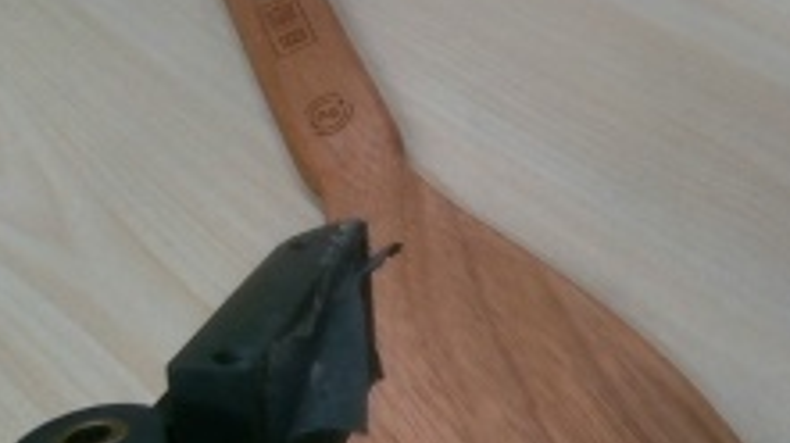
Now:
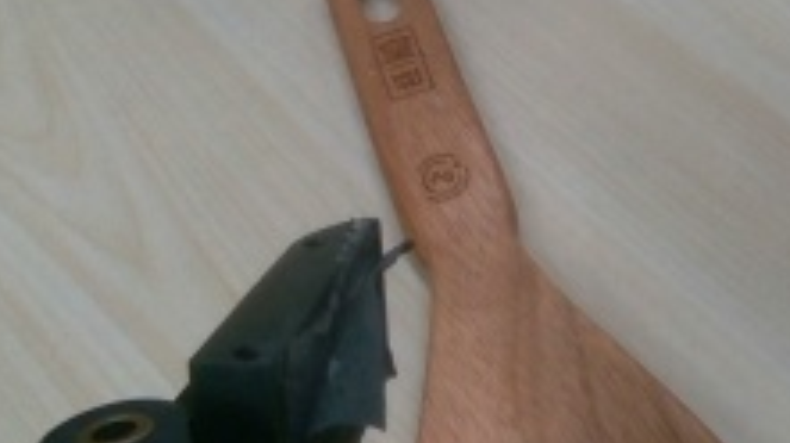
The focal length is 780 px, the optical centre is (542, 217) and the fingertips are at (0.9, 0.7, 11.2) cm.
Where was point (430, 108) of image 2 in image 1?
[314, 58]
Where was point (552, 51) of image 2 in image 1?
out of view
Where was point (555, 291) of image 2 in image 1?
[439, 197]
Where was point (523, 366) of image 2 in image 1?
[412, 263]
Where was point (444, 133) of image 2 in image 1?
[328, 77]
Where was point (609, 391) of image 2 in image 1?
[495, 275]
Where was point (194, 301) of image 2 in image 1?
[111, 261]
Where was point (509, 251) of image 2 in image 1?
[393, 169]
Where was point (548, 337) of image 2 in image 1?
[434, 236]
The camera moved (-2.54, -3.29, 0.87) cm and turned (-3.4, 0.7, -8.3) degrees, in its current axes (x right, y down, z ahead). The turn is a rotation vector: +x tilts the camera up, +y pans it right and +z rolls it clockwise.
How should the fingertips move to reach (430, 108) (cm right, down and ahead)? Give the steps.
Match in image 1: (314, 58)
Lens distortion: small
Without the rotation = (314, 58) rotated by (3.4, -0.7, 8.3) degrees = (329, -24)
Parallax in y = -24 − 108 = -132 px
Pixels from centre = -24 − 217 = -241 px
Depth = (focal length × move down − pixels from centre × move ahead) / parallax = (780 × (-3.29) − (-241) × 0.87) / (-132) = (-2566.2 − (-209.67)) / (-132) = -2356.53 / (-132) = 17.9 cm
Right of the camera = (x − centre x) × depth / focal length = (430 − 542) × 17.9 / 780 = -2.6 cm
Down from the camera = (y − centre y) × depth / focal length = (108 − 217) × 17.9 / 780 = -2.5 cm
Offset = (right, down, depth) − fingertips = (-2.6, -2.5, 17.9) − (0.9, 0.7, 11.2) = (-3.5, -3.2, 6.7) cm
Between the fingers? no
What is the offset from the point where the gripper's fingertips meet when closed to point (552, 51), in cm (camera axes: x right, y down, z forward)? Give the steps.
Match in image 1: out of view, so can't triangulate
Depth ≈ 19.4 cm
Right of the camera = (x − centre x) × depth / focal length = (552 − 542) × 19.4 / 780 = 0.2 cm
Down from the camera = (y − centre y) × depth / focal length = (51 − 217) × 19.4 / 780 = -4.1 cm
Offset = (right, down, depth) − fingertips = (0.2, -4.1, 19.4) − (0.9, 0.7, 11.2) = (-0.7, -4.8, 8.2) cm
Between the fingers? no
